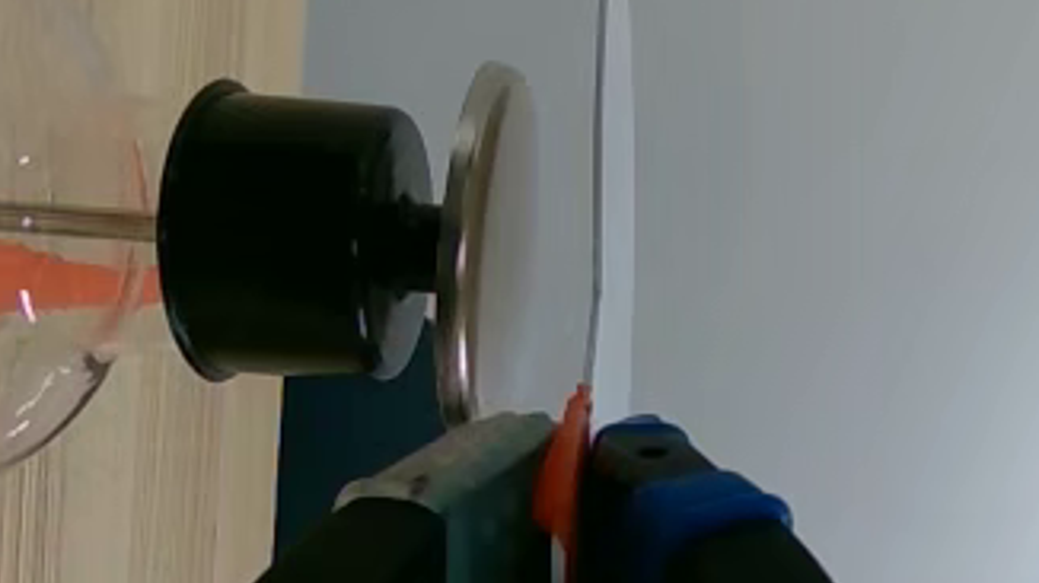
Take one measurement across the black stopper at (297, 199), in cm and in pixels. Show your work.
Real size ~ 3.5 cm
Opposite edges: (297, 100), (297, 374)
Apparent size = 374 - 100 = 274 px
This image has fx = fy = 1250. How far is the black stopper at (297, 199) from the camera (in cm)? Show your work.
Distance = focal length * real size / apparent size = 1250 * 3.5 / 274 = 16.0 cm
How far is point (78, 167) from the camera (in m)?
0.145
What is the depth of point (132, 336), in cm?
16.3
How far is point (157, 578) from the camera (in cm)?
42.5
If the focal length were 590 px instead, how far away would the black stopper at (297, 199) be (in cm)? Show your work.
Distance = focal length * real size / apparent size = 590 * 3.5 / 274 = 7.5 cm
